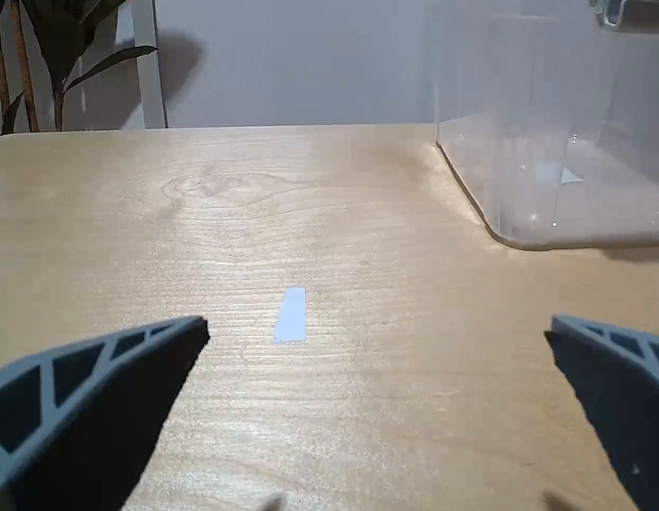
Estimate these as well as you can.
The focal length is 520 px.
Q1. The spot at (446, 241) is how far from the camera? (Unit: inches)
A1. About 12.5 in.

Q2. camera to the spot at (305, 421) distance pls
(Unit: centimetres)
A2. That's 19.7 cm.

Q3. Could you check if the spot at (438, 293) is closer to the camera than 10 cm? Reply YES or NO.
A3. NO

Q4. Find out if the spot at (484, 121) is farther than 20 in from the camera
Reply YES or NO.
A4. NO

